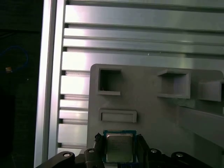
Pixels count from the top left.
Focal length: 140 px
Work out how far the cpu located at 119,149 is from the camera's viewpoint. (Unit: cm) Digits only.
14.4
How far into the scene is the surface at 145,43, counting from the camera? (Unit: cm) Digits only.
23.2
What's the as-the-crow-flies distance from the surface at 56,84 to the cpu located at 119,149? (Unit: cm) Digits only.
14.7
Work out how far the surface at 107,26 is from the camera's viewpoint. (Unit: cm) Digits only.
23.3
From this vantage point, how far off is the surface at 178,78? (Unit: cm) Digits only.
20.7
